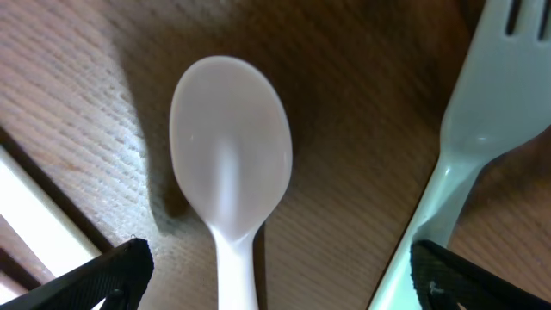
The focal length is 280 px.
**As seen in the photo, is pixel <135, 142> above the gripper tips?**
Yes.

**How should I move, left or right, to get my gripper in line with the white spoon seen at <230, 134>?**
left

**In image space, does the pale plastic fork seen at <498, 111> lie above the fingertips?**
Yes.

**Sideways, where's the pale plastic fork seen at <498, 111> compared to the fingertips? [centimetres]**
5.6 centimetres right, roughly.

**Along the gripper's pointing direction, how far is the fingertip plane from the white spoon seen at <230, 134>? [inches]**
Looks like 0.2 inches.

